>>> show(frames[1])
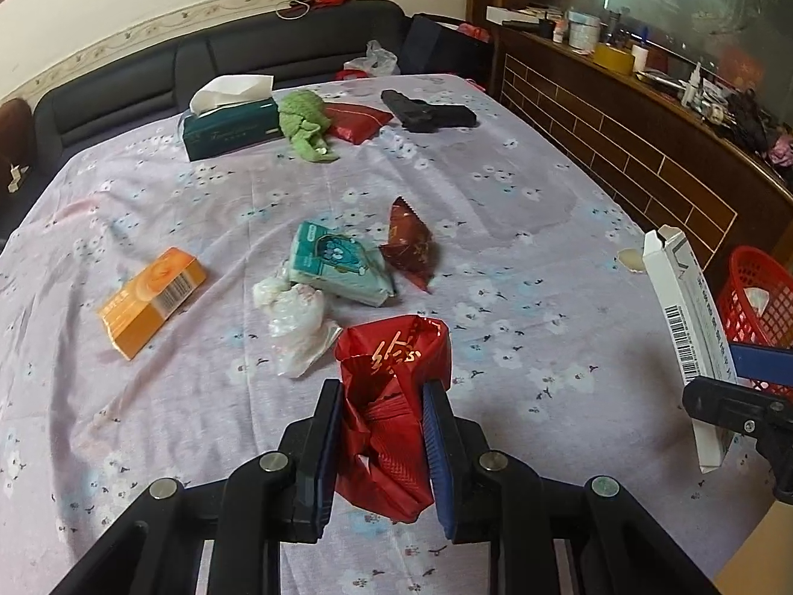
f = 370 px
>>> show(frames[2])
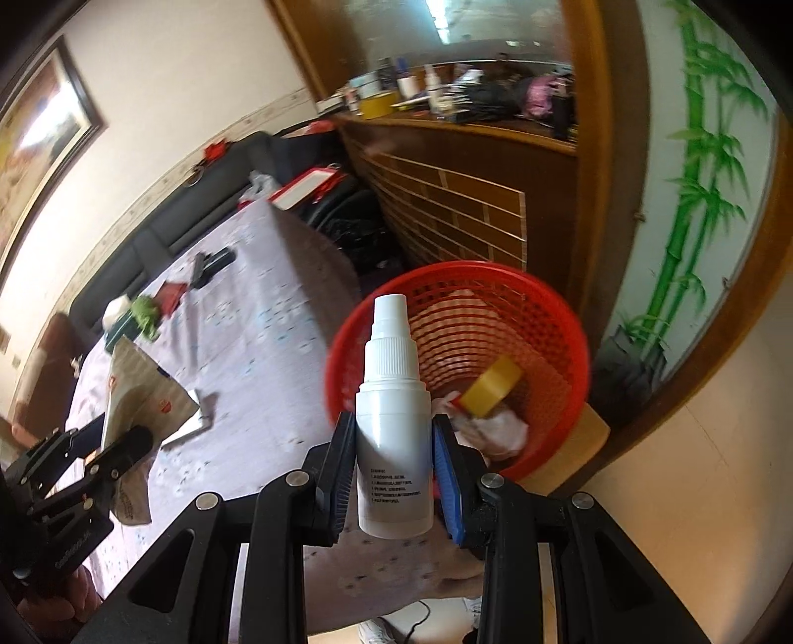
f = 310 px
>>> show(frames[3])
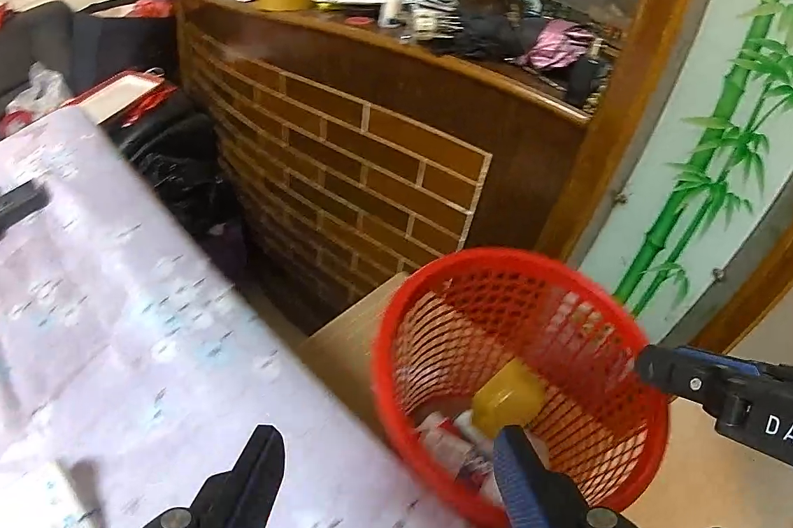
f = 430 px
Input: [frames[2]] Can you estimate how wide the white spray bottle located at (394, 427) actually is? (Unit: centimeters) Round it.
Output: about 3 cm
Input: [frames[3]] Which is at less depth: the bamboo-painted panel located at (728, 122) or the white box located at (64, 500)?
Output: the white box
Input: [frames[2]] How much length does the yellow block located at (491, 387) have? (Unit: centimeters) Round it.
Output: about 7 cm
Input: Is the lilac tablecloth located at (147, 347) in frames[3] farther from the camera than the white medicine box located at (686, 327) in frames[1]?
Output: yes
